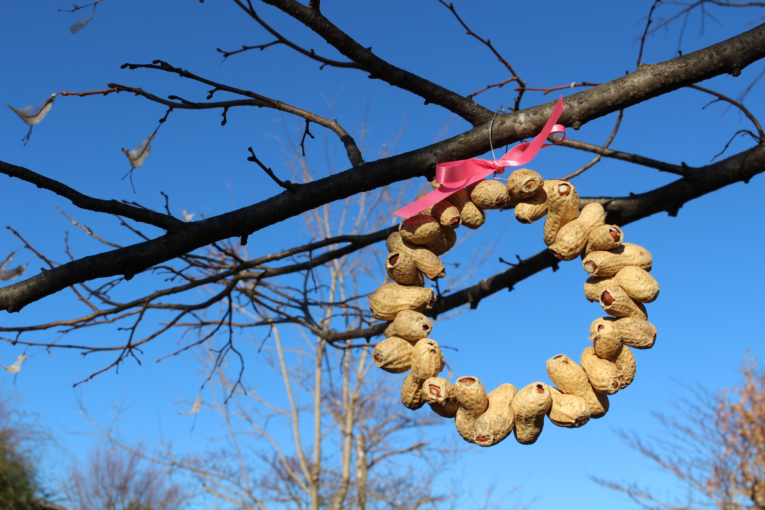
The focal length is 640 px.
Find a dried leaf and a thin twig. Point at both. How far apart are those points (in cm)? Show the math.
Dried leaf: pixel (34, 111), depth ~ 43.2 cm
Thin twig: pixel (271, 173), depth ~ 39.7 cm
Difference in the image plane ~ 17.1 cm
Depth difference = 43.2 - 39.7 = 3.5 cm
Total distance = sqrt(difference in the image plane**2 + depth difference**2) = sqrt(17.1**2 + 3.5**2) = 17.5 cm
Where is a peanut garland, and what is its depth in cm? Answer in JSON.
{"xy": [567, 377], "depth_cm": 34.7}
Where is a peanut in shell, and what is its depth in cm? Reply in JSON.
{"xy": [616, 259], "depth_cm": 36.5}
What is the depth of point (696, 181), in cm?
56.8
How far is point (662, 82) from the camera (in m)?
0.416
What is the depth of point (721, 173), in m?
0.565
